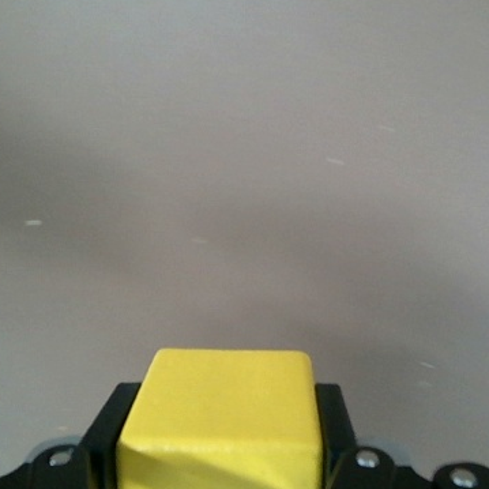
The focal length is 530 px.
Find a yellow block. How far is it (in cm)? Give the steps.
Location: (218, 444)
Opposite edges: (117, 447), (320, 447)
Span in the image = 320 − 117 = 203 px
Physical span ≈ 4.8 cm
Depth = focal length × physical span ÷ span in the image = 530 × 4.8 ÷ 203 = 12.5 cm
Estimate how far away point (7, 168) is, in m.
0.33
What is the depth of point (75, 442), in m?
0.12
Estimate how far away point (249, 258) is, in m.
0.33
